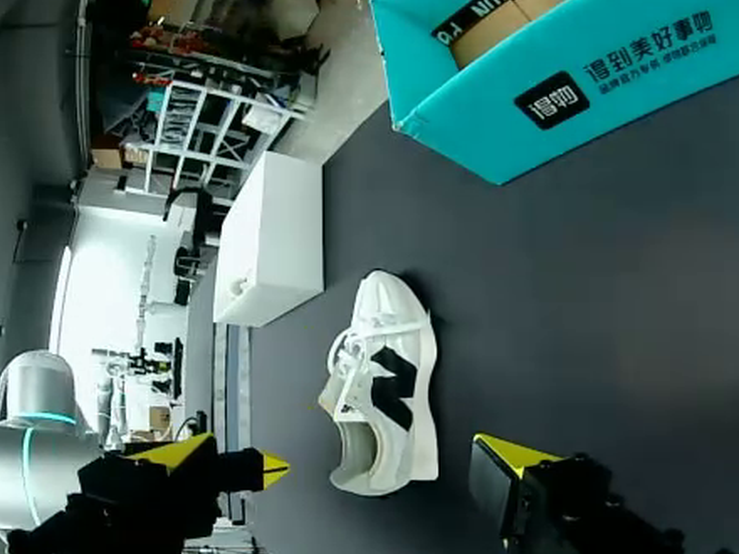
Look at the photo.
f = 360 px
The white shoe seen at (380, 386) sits 0.4 meters from the camera.
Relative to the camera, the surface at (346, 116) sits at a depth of 2.6 meters.
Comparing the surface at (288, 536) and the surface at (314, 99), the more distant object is the surface at (314, 99).
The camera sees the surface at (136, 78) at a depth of 2.4 meters.
